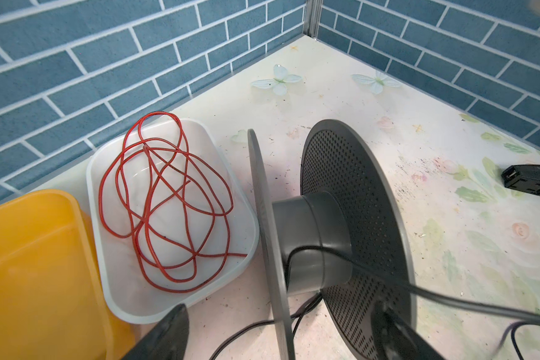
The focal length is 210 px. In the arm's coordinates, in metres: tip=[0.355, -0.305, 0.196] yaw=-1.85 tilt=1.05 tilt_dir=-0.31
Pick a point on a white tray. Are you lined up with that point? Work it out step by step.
White tray: pixel (119, 271)
Spot straight below the gripper: (274, 316)
Gap right in the image ≈ -0.167 m
Gap up in the image ≈ 0.052 m
Image right, in the arm's axes = (cos(yaw), sin(yaw)) = (cos(-1.85), sin(-1.85)) = (-0.276, -0.961)
Image up, in the arm's axes = (-sin(yaw), cos(yaw)) = (0.961, -0.276)
Move = gap right * image right + gap up * image up = -0.167 * (-0.276, -0.961) + 0.052 * (0.961, -0.276) = (0.096, 0.146) m
Goal = tip + move = (0.355, -0.305) + (0.096, 0.146) = (0.451, -0.159) m
Distance to move = sqrt(0.096^2 + 0.146^2) = 0.175 m
Lined up (within 0.02 m)? 0.175 >= 0.02, so no
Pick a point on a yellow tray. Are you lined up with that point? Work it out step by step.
Yellow tray: pixel (51, 319)
Spot straight below the gripper: (274, 316)
Gap right in the image ≈ -0.254 m
Gap up in the image ≈ 0.012 m
Image right, in the arm's axes = (cos(yaw), sin(yaw)) = (cos(-1.85), sin(-1.85)) = (-0.276, -0.961)
Image up, in the arm's axes = (-sin(yaw), cos(yaw)) = (0.961, -0.276)
Move = gap right * image right + gap up * image up = -0.254 * (-0.276, -0.961) + 0.012 * (0.961, -0.276) = (0.082, 0.241) m
Goal = tip + move = (0.355, -0.305) + (0.082, 0.241) = (0.437, -0.064) m
Distance to move = sqrt(0.082^2 + 0.241^2) = 0.255 m
Lined up (within 0.02 m)? 0.255 >= 0.02, so no
